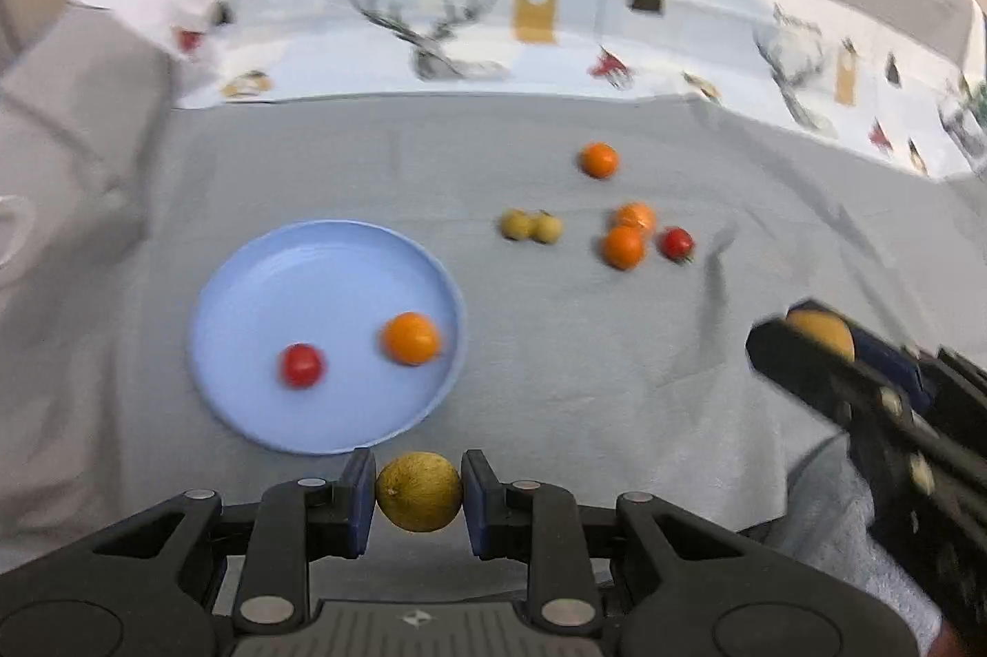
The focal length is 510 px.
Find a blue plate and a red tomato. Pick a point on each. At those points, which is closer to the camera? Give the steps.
Blue plate: pixel (229, 297), depth ≈ 37.7 cm
Red tomato: pixel (302, 366), depth ≈ 34.1 cm
Comparison: 34.1 < 37.7
Answer: red tomato
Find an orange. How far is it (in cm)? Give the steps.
Pixel: (412, 338)
Edge pixels: (382, 351), (437, 328)
Apparent size = √((437 - 382)² + (351 - 328)²) = 60 px
Physical size ≈ 4.3 cm
Depth = focal length × physical size / apparent size = 510 × 4.3 / 60 = 36.5 cm
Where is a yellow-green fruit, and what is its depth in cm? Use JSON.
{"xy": [419, 492], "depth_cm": 12.6}
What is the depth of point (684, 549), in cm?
7.9
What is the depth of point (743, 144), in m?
0.536
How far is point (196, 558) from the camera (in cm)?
7.4
